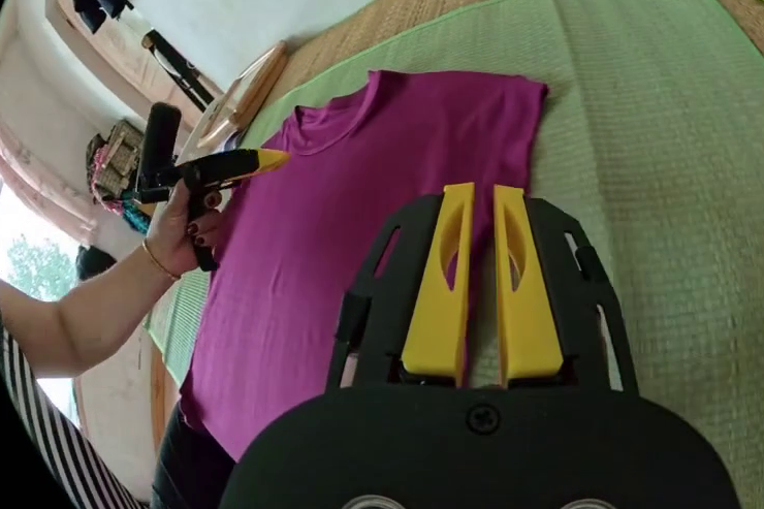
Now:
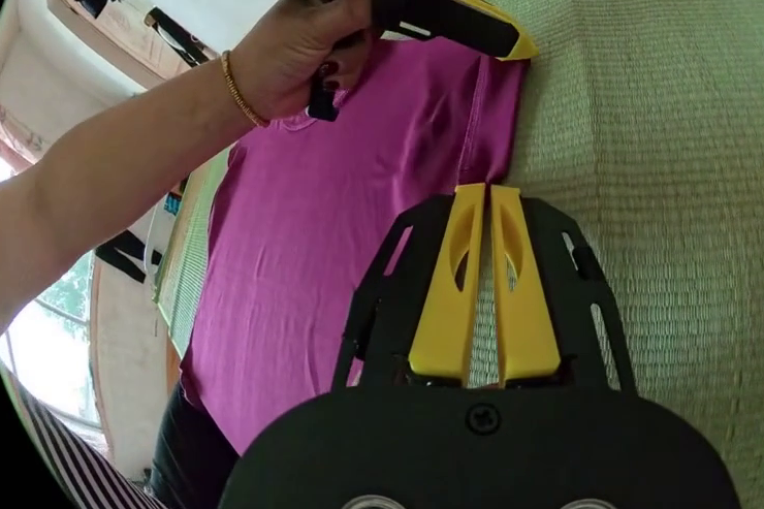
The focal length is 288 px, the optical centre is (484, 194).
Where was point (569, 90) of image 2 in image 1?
[568, 114]
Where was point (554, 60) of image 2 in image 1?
[555, 90]
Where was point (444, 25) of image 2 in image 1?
moved
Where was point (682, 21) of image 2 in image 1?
[657, 53]
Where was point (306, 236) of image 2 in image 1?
[328, 251]
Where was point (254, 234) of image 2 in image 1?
[267, 254]
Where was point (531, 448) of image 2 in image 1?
on the gripper
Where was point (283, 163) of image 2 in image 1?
[296, 186]
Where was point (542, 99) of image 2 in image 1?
[547, 122]
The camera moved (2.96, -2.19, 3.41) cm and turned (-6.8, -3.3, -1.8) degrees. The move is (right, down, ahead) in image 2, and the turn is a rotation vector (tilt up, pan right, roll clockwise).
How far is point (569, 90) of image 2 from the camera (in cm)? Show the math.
Match in image 1: (568, 114)
Lens distortion: small
With the camera's turn undone = (568, 114) rotated by (6.8, 3.3, 1.8) degrees = (593, 77)
Disparity in x = 593 - 569 = 24 px
Pixels from centre = 593 - 484 = 109 px
Depth = (focal length * move right - pixels from centre * move ahead) / disparity = (288 * 2.96 - 109 * 3.41) / 24 = (852.48 - 371.69) / 24 = 480.79 / 24 = 20.0 cm
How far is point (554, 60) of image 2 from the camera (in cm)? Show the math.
Match in image 1: (555, 90)
Lens distortion: too large to triangulate
Estimated depth ~ 21.0 cm
